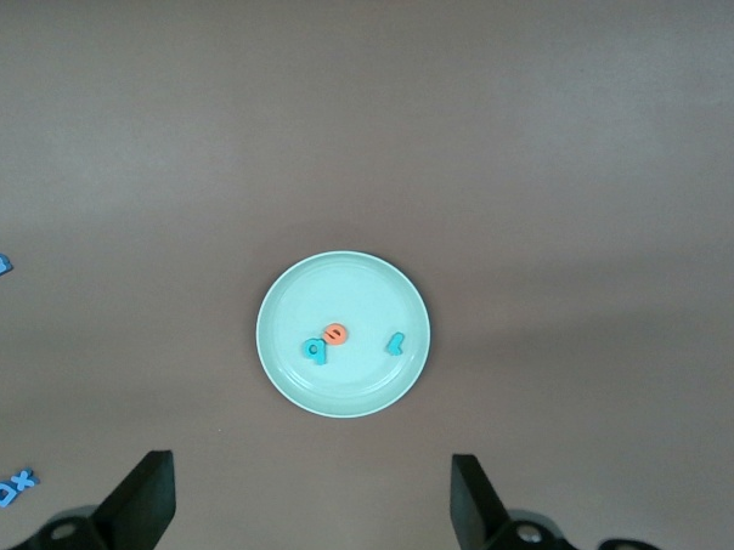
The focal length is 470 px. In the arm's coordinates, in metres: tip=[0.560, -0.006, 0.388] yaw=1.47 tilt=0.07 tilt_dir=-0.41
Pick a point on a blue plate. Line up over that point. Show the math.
Blue plate: at (354, 290)
Going straight down, the gripper lands at: (342, 284)
Error right in the picture: about 0.014 m
Error up in the picture: about -0.008 m
Picture right, in the arm's axes = (cos(yaw), sin(yaw)) = (cos(1.47), sin(1.47)) = (0.101, 0.995)
Picture up, in the arm's axes = (-sin(yaw), cos(yaw)) = (-0.995, 0.101)
Move = error right * picture right + error up * picture up = 0.014 * (0.101, 0.995) + (-0.008) * (-0.995, 0.101) = (0.009, 0.013) m
Goal = tip + move = (0.560, -0.006) + (0.009, 0.013) = (0.569, 0.007) m
Distance to move = sqrt(0.009^2 + 0.013^2) = 0.016 m
Lined up to begin with (within 0.02 m)? 0.016 < 0.02, so yes
